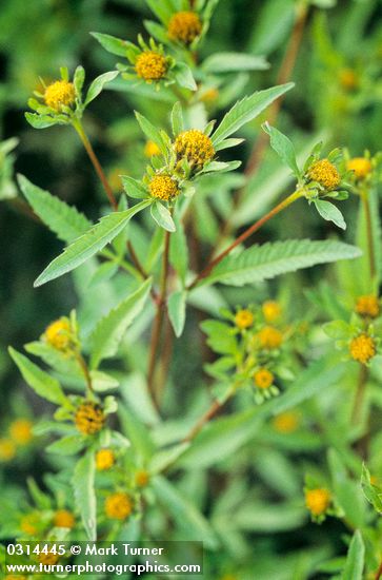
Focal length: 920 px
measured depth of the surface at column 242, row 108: 299 mm.
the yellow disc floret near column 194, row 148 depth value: 290 mm.
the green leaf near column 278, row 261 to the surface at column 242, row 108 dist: 65 mm.
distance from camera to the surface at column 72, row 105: 312 mm.
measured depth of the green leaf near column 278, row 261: 339 mm.
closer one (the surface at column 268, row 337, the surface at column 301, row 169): The surface at column 301, row 169.
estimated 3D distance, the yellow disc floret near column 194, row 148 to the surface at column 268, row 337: 97 mm.
